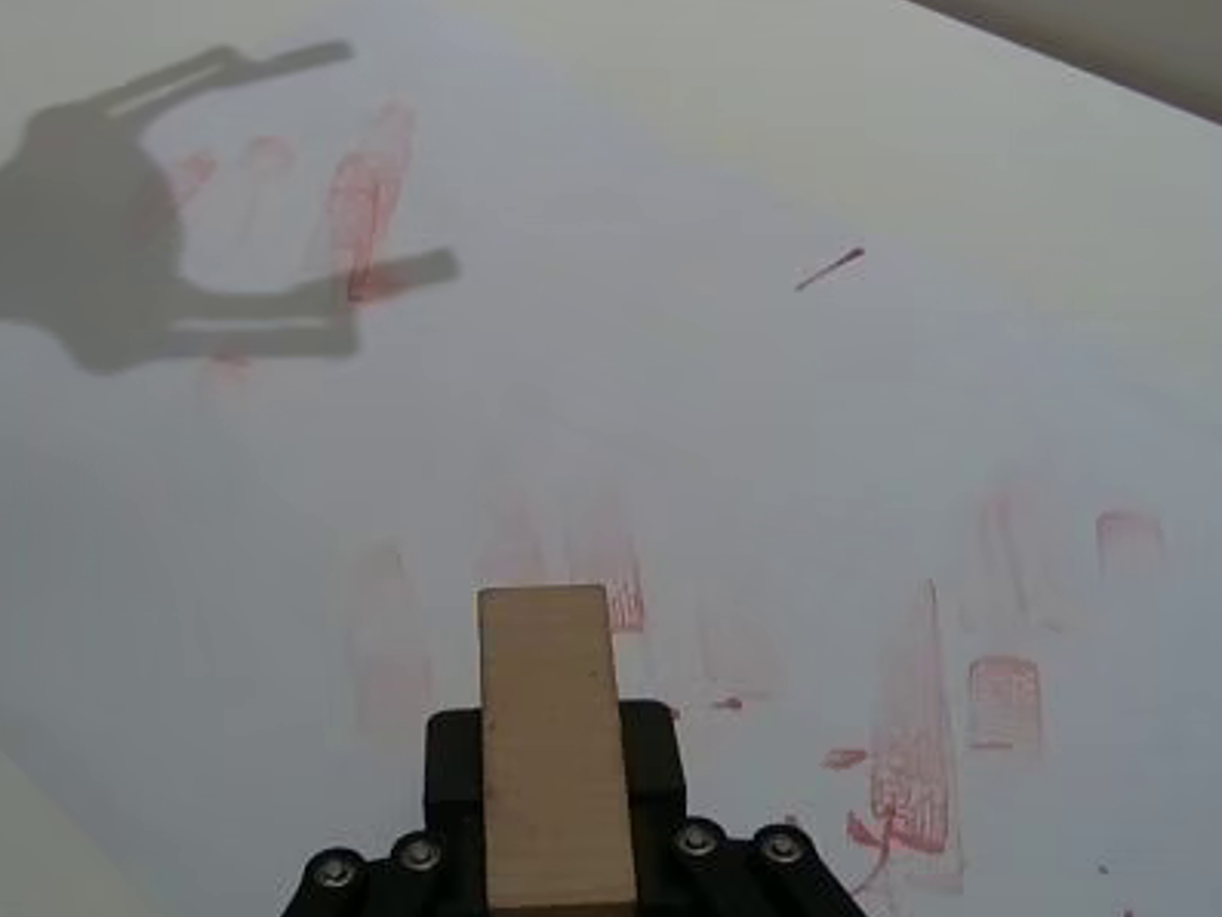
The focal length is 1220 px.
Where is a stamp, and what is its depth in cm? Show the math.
Position in the image: (552, 727)
Endpoints: (485, 787), (626, 780)
Size in pixels = sqrt((626 - 485)^2 + (787 - 780)^2) = 141 px
Actual size: about 1.7 cm
Distance = focal length * actual size / size in pixels = 1220 * 1.7 / 141 = 14.7 cm
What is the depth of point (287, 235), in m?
0.285
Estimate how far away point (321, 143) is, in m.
0.308
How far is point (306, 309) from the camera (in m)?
0.268
